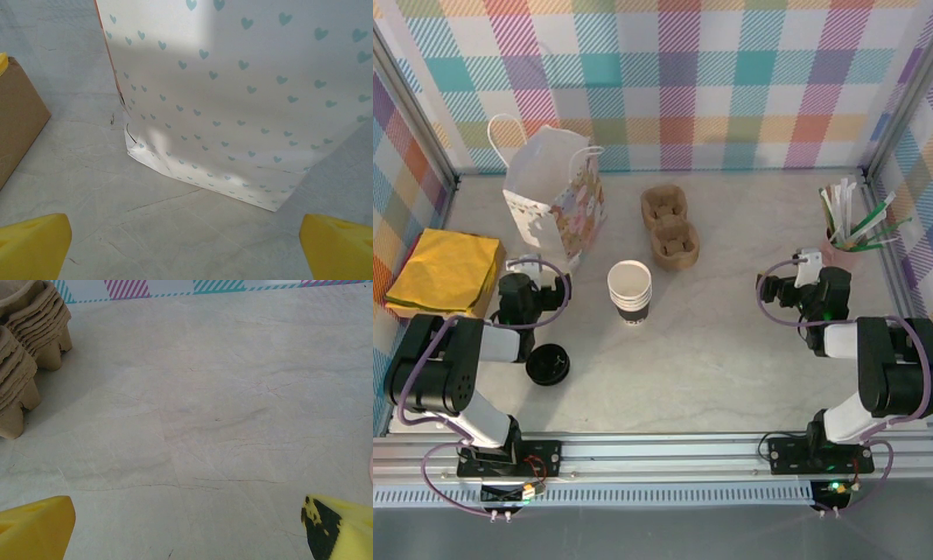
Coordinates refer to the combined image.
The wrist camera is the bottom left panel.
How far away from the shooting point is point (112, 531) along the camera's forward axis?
15.9 centimetres

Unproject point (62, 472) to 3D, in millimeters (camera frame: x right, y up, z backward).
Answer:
(-106, -45, -198)

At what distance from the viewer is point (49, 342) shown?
0.873 feet

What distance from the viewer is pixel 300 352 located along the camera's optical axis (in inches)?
9.65

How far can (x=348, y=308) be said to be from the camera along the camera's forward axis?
282mm

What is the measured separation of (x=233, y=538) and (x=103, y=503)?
0.320 feet

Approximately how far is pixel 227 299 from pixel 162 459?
0.934 ft

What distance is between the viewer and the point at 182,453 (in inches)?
7.48

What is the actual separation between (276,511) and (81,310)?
0.46 m

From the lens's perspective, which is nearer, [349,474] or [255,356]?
[349,474]

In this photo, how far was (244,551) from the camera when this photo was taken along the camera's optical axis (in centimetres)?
13.9

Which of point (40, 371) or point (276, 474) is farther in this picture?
point (40, 371)

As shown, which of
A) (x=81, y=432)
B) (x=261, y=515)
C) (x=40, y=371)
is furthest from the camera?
(x=40, y=371)

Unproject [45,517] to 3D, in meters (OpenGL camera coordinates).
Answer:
(-0.046, -0.032, -0.076)

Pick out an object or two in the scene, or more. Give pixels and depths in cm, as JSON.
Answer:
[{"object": "tabletop", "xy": [203, 396], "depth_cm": 22.7}]

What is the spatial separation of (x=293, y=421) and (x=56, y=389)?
0.27m

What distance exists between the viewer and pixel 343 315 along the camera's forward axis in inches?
10.78

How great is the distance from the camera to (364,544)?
6.2 centimetres
